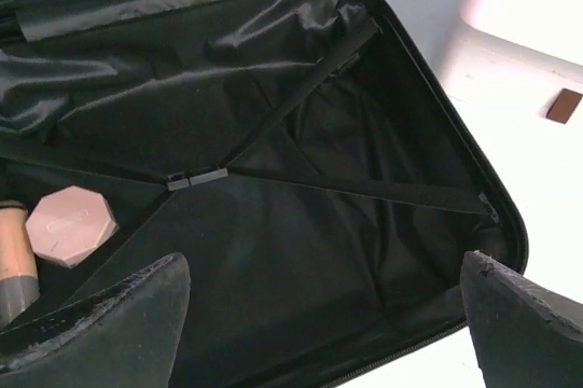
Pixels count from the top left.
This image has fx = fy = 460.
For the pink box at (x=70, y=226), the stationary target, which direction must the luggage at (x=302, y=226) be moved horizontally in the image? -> Left.
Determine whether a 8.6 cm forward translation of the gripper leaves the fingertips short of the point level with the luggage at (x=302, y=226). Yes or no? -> Yes.
